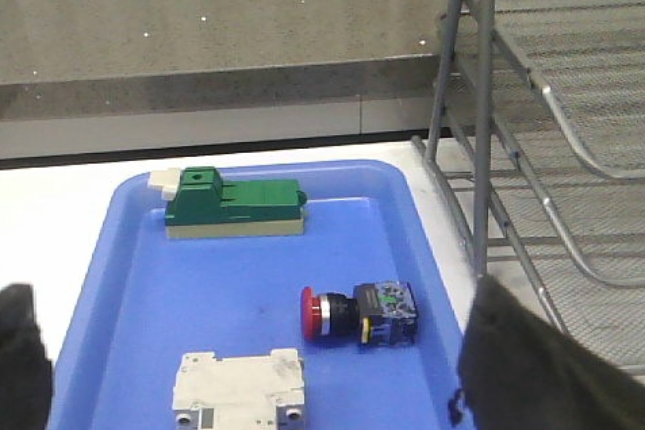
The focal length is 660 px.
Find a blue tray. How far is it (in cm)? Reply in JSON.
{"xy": [160, 298], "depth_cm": 51.2}
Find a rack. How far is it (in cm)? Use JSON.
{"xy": [599, 102], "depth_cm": 41.1}
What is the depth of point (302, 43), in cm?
68.8
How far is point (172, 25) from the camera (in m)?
0.76
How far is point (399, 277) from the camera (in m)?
0.51
